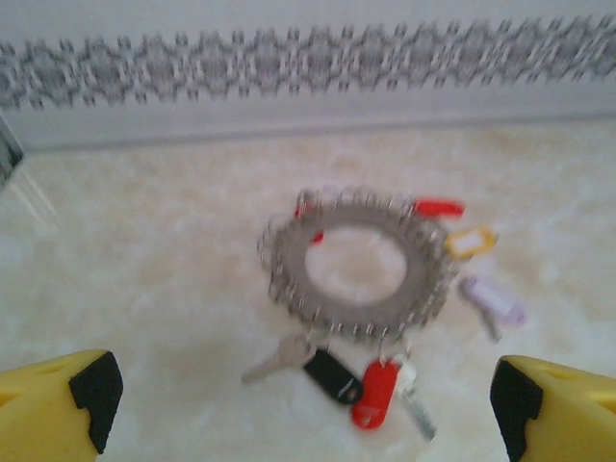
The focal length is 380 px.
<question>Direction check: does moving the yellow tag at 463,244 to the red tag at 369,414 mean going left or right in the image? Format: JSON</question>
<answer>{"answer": "left"}</answer>
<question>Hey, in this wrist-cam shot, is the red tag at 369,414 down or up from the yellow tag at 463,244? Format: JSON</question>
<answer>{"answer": "down"}</answer>
